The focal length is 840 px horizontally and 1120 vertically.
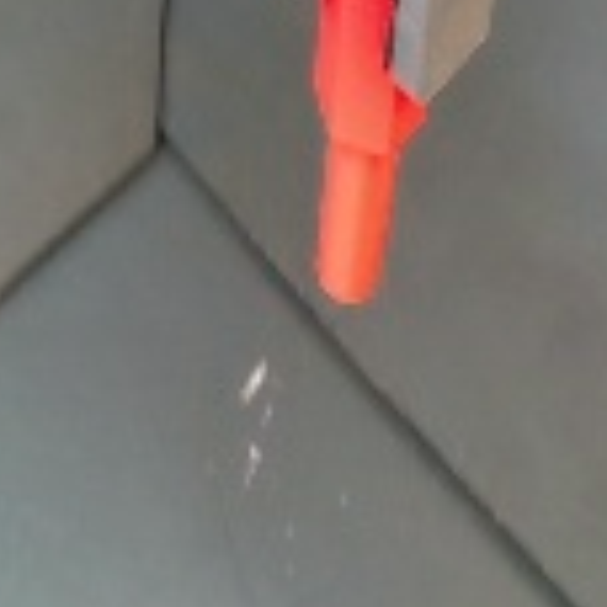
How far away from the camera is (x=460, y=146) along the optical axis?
369mm

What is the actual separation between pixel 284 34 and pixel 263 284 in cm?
9.6

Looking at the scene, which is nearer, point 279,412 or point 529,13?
point 529,13

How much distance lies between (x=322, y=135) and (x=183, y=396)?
11.6cm

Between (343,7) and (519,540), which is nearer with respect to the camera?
(343,7)

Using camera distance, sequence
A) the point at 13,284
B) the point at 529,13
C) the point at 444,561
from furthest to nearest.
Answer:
the point at 13,284 → the point at 444,561 → the point at 529,13

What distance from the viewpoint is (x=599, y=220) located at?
0.34m

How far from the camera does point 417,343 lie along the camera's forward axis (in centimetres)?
38.6

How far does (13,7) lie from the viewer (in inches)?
16.31

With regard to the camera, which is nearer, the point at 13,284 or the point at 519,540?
the point at 519,540

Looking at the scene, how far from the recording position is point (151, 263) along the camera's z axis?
438 millimetres

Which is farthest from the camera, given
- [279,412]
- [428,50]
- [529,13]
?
[279,412]

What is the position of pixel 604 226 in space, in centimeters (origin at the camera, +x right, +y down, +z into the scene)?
(12.4, -2.4, 33.9)

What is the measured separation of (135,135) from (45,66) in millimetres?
56

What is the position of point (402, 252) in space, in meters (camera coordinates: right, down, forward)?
(0.046, -0.018, 0.388)

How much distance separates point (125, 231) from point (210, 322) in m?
0.06

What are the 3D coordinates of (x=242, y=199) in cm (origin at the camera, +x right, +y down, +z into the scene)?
(-3.2, -4.2, 43.7)

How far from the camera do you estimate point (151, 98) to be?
18.05 inches

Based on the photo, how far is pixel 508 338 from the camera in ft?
1.19

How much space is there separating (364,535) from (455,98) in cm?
15.0

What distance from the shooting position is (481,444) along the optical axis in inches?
14.60

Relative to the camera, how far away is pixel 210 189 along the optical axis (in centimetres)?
45.7

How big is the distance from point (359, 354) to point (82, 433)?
0.434 feet
